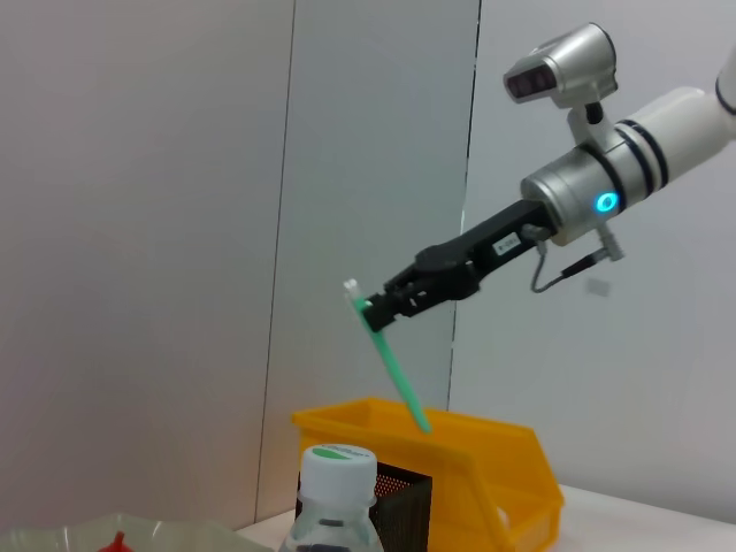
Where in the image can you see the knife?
(397, 373)

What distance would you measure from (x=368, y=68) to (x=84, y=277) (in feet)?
1.41

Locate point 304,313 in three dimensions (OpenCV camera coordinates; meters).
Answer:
(-0.060, 0.037, 0.740)

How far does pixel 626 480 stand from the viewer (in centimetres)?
91.2

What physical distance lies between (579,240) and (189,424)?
22.93 inches

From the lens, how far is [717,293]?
866 mm

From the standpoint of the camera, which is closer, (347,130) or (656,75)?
(347,130)

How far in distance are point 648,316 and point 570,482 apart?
0.802ft

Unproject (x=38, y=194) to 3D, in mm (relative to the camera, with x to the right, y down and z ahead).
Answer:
(-223, -58, 491)

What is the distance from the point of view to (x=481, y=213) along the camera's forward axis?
3.330 feet

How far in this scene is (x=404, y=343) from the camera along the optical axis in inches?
36.07

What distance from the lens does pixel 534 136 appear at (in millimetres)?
980

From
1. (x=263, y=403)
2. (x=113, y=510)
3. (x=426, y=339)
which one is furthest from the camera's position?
(x=426, y=339)

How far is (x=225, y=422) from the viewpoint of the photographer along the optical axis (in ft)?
2.15

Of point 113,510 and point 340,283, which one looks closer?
point 113,510

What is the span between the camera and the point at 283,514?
28.68 inches

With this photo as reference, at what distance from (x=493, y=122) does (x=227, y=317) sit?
54.6 centimetres

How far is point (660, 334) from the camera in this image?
89.6 cm
